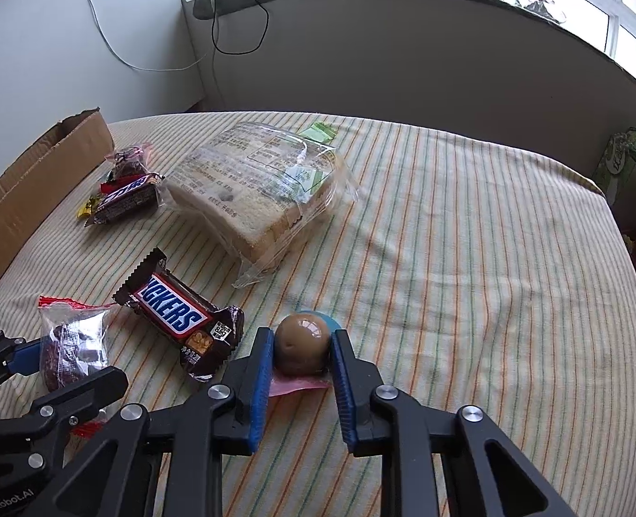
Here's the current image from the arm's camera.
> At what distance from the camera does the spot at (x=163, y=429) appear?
Roughly 6.0 cm
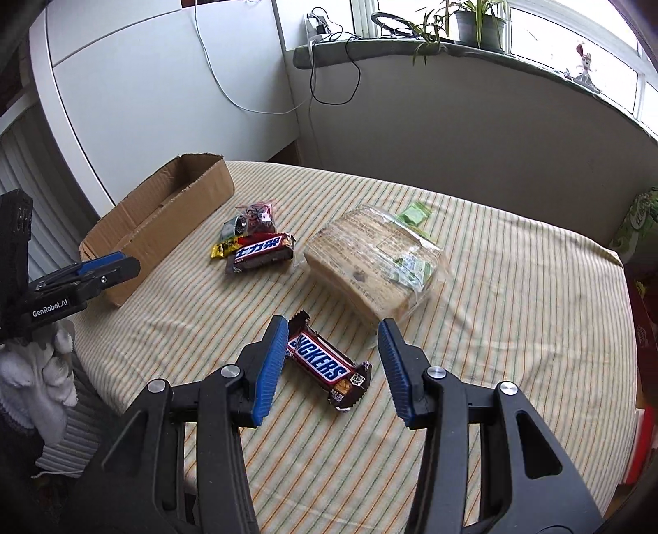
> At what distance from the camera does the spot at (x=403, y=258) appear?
Roughly 19.4 cm
